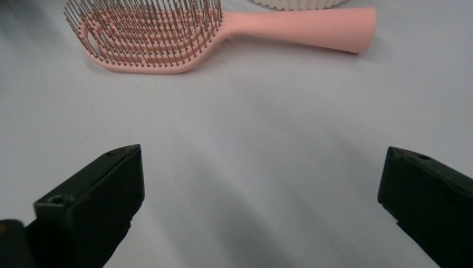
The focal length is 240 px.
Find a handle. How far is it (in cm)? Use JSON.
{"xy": [336, 29], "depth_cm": 16.6}
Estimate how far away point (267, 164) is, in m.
0.14
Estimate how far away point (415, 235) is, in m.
0.07
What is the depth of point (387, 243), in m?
0.12
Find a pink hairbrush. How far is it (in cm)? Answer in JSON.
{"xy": [145, 36], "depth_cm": 19.3}
